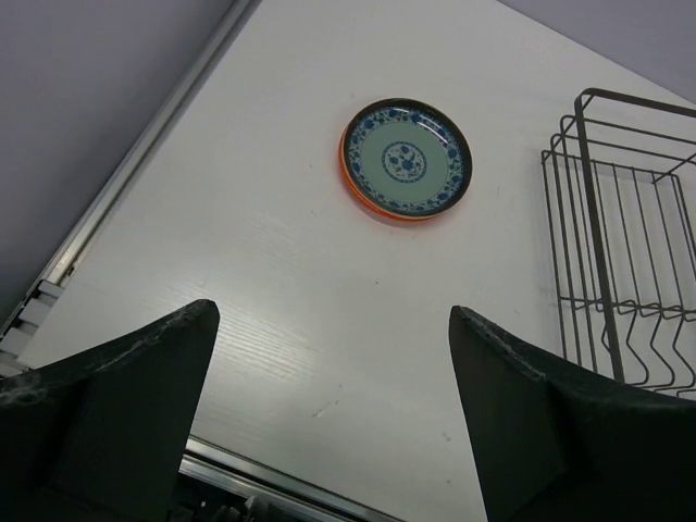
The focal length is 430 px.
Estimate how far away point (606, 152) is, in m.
0.579
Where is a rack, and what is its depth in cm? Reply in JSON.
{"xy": [620, 158], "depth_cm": 58.1}
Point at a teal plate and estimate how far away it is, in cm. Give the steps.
Pixel: (407, 157)
Opposite edges: (344, 158), (471, 158)
Apparent span = 471 - 344 = 127 px
Actual span ~ 15.0 cm
Depth = focal length * actual span / apparent span = 430 * 15.0 / 127 = 50.8 cm
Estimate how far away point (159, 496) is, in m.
0.108
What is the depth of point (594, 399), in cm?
6.6
